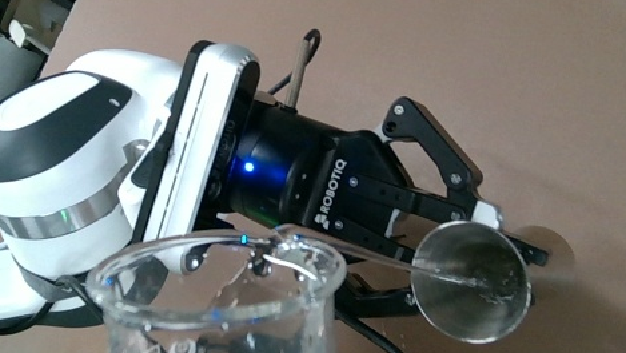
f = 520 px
The estimated width of the jigger seen at <471, 290> is 5.2 cm.
